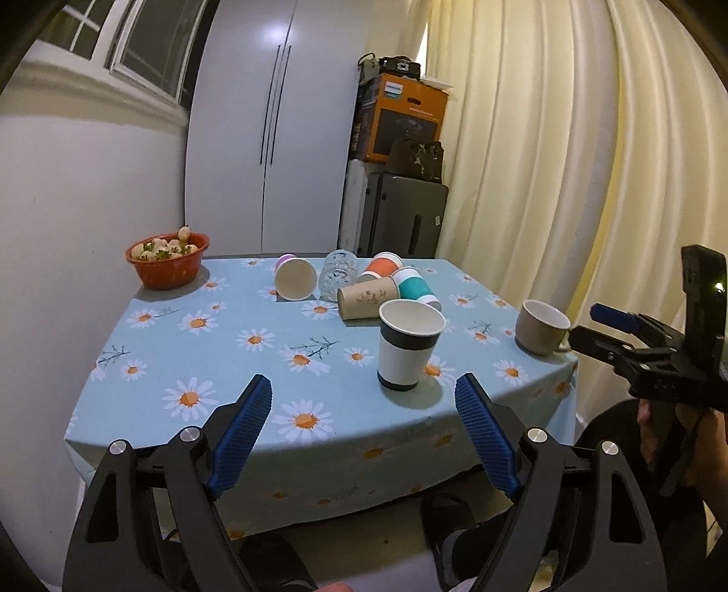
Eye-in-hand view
(1) How far is the point at <570, 431> from me, looking through this camera, in centimetres? A rough figure will do. Reply in plain English.
Solution: 39 cm or so.
(2) How far away from the viewer does the point at <361, 480> sit, in centimetres? A rough figure will do. Reply in plain English.
Solution: 31 cm, roughly.
(3) Has the point at <582, 262> got more than 40 cm of space between it and the camera?
Solution: yep
(4) dist the point at <361, 480> to the point at <548, 145>, in centimetres? A rough figure will do. Reply in plain English.
Solution: Roughly 123 cm in a straight line.
(5) Need the closer of the point at <548, 145> and the point at <489, 347> to the camera. Reply in plain English.
Solution: the point at <489, 347>
(6) is the point at <550, 317> further away than 30 cm from cam
Solution: yep
(7) If I drew a straight line from the point at <489, 347> to the point at <582, 262>, how long would it be, in centimetres? A rough figure will do. Reply in plain English.
Solution: It's about 67 cm.
